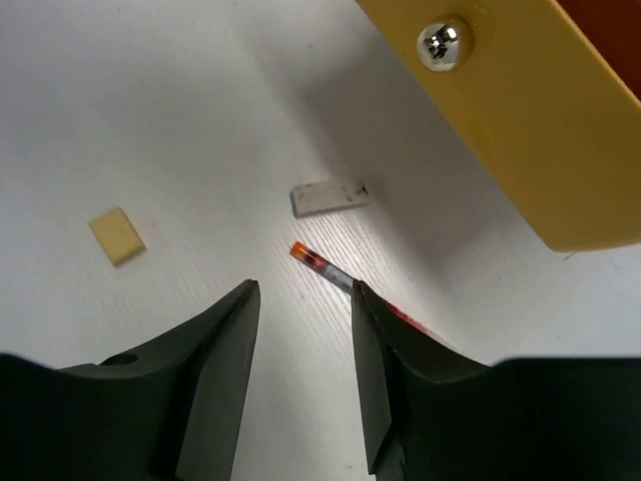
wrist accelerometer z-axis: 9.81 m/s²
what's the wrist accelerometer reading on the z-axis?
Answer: 9.81 m/s²
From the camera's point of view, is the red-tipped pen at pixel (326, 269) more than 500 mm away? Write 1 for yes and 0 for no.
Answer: 0
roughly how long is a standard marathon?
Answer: a marathon is about 42.2 kilometres long.
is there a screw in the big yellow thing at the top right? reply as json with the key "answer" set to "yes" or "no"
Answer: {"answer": "yes"}
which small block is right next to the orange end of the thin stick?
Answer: the whitish one
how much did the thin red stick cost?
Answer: can't tell from the photo
